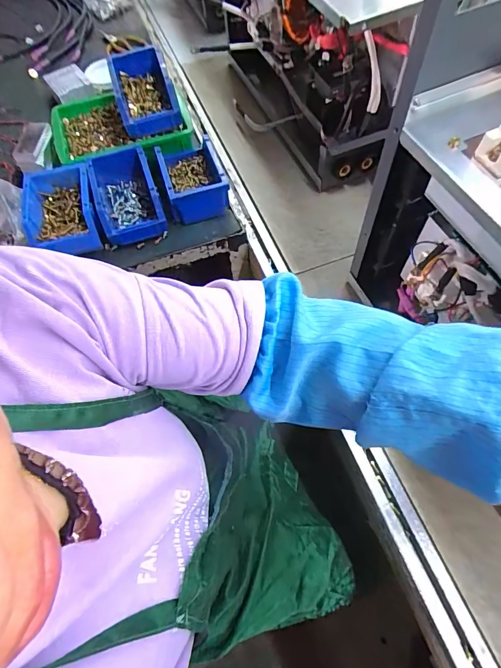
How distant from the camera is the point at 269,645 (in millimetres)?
963

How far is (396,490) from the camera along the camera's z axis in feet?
1.574

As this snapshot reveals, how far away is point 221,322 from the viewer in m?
0.259

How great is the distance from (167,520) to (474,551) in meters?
0.394

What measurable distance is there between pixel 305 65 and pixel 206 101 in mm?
243

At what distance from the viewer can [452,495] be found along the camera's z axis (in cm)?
47.2

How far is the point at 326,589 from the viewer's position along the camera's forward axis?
1.729ft

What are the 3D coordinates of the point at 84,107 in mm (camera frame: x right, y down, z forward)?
(-326, -445, 732)

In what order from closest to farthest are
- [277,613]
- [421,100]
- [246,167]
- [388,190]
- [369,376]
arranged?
1. [369,376]
2. [421,100]
3. [388,190]
4. [277,613]
5. [246,167]

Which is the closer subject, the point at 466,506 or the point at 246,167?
the point at 466,506

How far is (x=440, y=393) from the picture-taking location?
0.206 meters

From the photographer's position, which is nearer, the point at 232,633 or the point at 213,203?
the point at 232,633

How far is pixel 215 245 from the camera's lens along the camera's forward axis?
66.5 centimetres

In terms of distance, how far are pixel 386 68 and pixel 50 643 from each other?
0.883 meters

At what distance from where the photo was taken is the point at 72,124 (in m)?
0.735

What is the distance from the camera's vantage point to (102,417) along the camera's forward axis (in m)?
0.224

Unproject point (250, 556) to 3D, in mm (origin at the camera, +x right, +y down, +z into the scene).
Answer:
(0, 312, 523)

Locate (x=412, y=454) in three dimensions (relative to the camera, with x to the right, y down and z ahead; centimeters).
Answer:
(10.6, 7.9, 24.4)

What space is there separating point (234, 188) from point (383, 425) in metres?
0.618

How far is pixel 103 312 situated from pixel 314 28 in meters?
0.675

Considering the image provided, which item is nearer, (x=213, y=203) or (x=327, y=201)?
(x=213, y=203)

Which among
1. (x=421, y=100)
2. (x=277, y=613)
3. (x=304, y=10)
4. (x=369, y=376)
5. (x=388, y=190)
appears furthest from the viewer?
(x=304, y=10)

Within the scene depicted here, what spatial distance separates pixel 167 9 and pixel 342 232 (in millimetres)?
949
